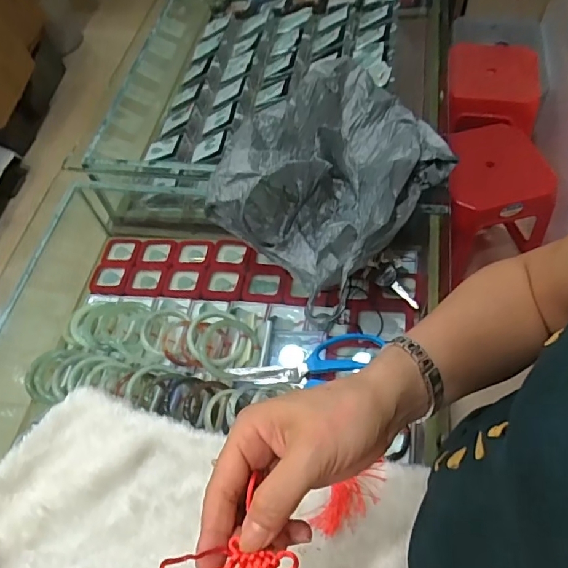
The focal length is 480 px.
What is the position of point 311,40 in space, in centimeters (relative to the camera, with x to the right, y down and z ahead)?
(6.1, -52.1, 104.9)

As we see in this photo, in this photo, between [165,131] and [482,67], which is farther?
[482,67]

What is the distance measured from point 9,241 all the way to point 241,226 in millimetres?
1669

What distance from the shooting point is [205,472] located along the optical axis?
1.600 feet

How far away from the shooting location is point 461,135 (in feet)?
4.408

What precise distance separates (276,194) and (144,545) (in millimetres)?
464

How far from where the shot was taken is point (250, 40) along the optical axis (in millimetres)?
1076

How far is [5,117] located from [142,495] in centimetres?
189.5

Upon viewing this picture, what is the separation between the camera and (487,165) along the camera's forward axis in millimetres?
1349

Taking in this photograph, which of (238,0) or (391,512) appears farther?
(238,0)

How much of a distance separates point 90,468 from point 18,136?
1910 mm

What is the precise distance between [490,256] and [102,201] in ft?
4.360

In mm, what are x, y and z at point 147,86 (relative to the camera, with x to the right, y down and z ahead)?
(-288, -417, 1045)

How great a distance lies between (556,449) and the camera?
214 millimetres

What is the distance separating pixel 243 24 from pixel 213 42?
7.7 cm

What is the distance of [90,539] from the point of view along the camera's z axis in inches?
18.18

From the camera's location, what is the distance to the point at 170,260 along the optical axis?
0.791 meters

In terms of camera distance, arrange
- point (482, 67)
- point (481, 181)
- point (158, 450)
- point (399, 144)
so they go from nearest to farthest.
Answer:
1. point (158, 450)
2. point (399, 144)
3. point (481, 181)
4. point (482, 67)

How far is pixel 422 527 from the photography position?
1.129 ft

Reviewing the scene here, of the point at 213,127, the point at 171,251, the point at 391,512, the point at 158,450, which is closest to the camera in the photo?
the point at 391,512

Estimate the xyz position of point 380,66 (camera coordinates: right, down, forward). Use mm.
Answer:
(186, -417, 935)

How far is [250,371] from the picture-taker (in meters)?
0.544

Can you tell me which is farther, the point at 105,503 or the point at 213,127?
the point at 213,127
